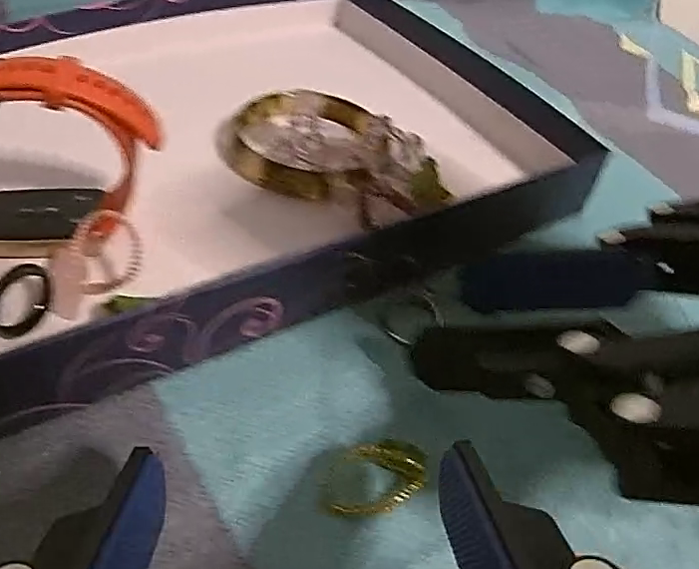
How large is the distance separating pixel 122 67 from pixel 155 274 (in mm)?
137

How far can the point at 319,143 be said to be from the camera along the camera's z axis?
222 mm

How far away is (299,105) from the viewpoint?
24.7 cm

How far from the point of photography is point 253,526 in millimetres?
132

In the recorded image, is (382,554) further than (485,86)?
No

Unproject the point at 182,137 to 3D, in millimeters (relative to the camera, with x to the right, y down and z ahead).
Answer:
(-64, -58, 229)

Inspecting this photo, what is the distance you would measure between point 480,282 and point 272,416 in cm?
7.7

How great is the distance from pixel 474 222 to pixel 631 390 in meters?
0.09

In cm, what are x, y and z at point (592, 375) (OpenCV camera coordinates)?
(5.0, 1.8, 11.8)

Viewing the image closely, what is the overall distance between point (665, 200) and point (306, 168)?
17.8 cm

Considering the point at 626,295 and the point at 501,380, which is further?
the point at 626,295

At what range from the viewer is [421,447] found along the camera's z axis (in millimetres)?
154

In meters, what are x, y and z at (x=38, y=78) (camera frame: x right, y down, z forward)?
(-0.079, -0.054, 0.137)

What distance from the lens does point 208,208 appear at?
0.664ft

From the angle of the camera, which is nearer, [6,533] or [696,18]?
[6,533]

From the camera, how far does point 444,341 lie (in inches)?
6.01

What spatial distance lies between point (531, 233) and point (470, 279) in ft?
0.17

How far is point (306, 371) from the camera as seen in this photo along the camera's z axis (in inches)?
6.51

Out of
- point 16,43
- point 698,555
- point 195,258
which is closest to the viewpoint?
point 698,555

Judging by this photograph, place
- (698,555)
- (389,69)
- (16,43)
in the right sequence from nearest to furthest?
(698,555) < (16,43) < (389,69)

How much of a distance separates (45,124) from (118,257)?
0.292 feet

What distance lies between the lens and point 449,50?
0.905ft

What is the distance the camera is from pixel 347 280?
0.17m
